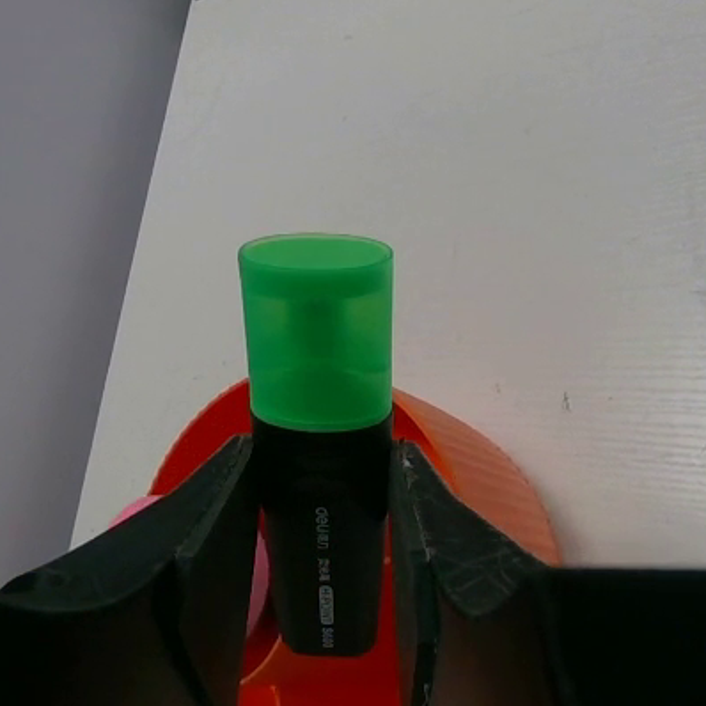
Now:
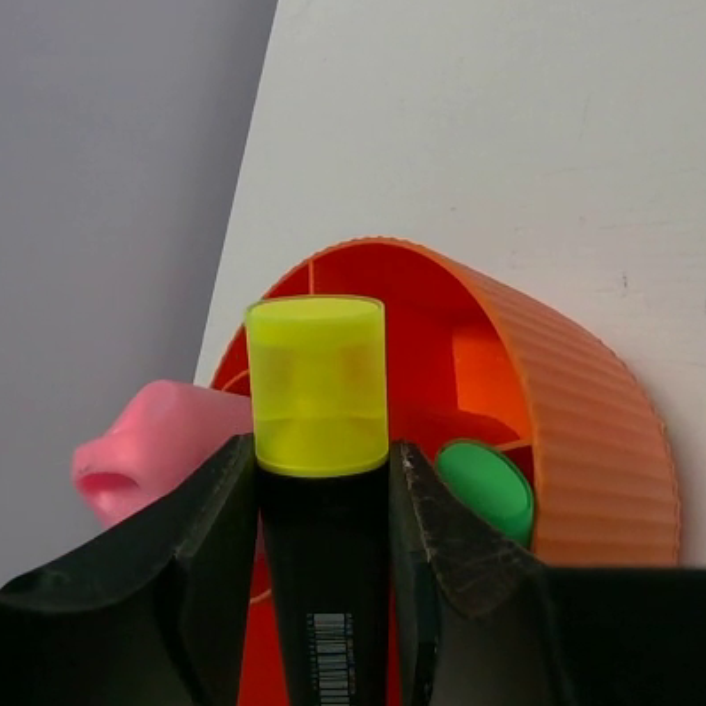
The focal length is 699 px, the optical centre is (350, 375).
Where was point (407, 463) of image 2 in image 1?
on the gripper
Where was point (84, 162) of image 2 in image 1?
out of view
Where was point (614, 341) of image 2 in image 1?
[493, 437]
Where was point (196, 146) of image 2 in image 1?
[81, 253]
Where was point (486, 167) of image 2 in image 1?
hidden
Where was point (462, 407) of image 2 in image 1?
hidden
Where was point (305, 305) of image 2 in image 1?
moved
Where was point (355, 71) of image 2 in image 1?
[245, 197]
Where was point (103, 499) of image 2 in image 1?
hidden
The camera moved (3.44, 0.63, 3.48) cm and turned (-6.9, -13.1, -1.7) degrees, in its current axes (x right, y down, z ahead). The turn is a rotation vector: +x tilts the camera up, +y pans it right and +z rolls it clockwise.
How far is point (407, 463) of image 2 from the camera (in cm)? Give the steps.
In image 1: it moves with the camera, so can't triangulate
Depth by eye: about 12.8 cm
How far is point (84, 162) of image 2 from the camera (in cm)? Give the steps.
In image 1: out of view, so can't triangulate
Depth by eye: about 44.5 cm
